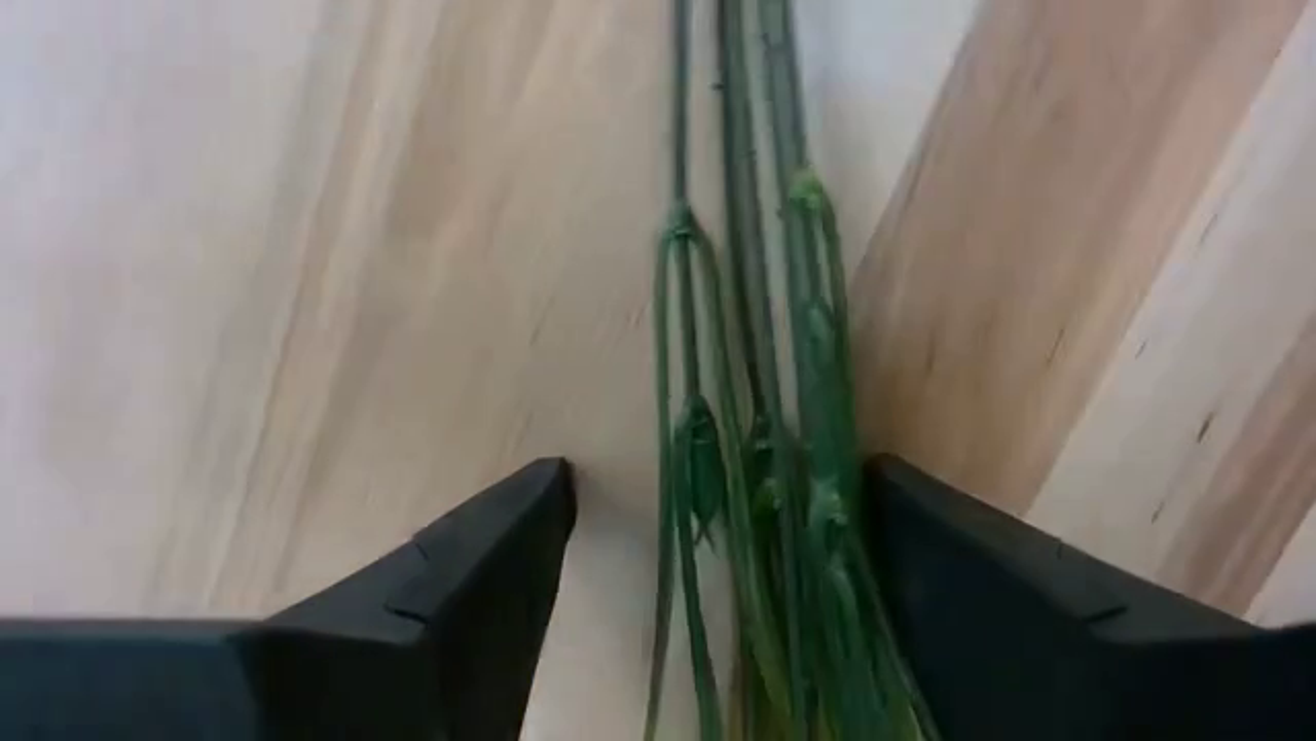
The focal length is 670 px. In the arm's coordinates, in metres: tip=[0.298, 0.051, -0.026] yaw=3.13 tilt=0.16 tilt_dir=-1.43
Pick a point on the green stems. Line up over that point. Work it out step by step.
Green stems: at (751, 474)
Going straight down, the gripper lands at: (723, 492)
Gap right in the picture ~ 0.004 m
Gap up in the picture ~ 0.008 m
Picture right, in the arm's axes = (cos(yaw), sin(yaw)) = (cos(3.13), sin(3.13)) = (-1.000, 0.012)
Picture up, in the arm's axes = (-sin(yaw), cos(yaw)) = (-0.012, -1.000)
Move = gap right * picture right + gap up * picture up = 0.004 * (-1.000, 0.012) + 0.008 * (-0.012, -1.000) = (-0.004, -0.008) m
Goal = tip + move = (0.298, 0.051) + (-0.004, -0.008) = (0.294, 0.043) m
Distance to move = sqrt((-0.004)**2 + (-0.008)**2) = 0.009 m
Lined up to begin with (within 0.02 m)? 0.009 < 0.02, so yes
